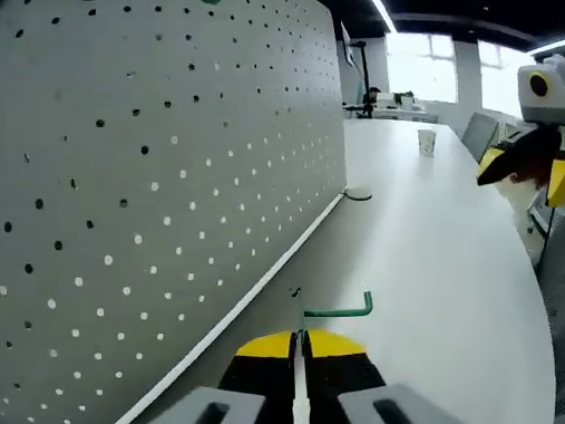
Prompt: Say the depth of pixel x=192, y=126. [centimeters]
Response: 15.7

Prompt: Say the depth of pixel x=158, y=49. [centimeters]
Response: 11.5

Prompt: Say the depth of pixel x=463, y=108. [centimeters]
Response: 384.3

Prompt: Say the depth of pixel x=424, y=63. [centimeters]
Response: 392.8

